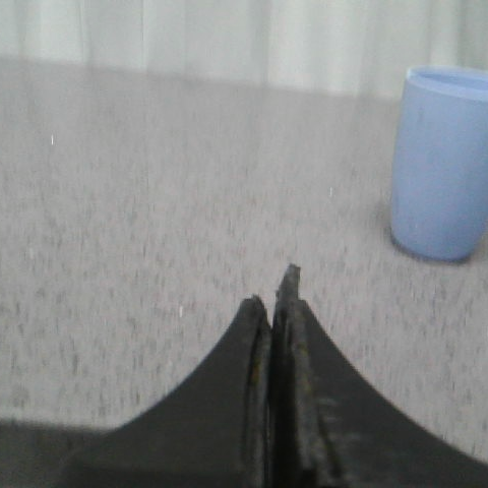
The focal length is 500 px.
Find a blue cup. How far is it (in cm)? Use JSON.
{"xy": [467, 119], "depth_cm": 26.9}
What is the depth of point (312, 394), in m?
0.077
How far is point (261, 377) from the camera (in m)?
0.095
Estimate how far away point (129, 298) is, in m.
0.255
